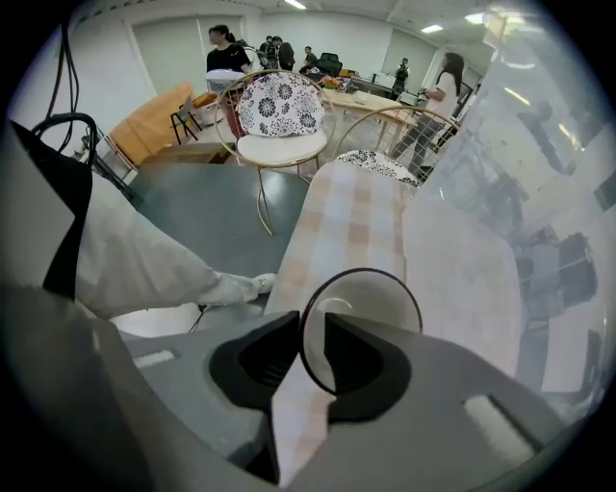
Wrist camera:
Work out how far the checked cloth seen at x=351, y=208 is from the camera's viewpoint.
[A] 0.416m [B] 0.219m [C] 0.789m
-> B
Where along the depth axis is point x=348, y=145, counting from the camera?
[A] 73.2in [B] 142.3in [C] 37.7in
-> A
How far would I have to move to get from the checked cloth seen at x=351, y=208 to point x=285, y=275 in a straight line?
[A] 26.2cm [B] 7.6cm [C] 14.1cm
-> C
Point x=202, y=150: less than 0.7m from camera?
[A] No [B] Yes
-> A
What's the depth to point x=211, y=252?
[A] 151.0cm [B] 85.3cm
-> B
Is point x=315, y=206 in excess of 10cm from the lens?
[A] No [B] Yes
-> B
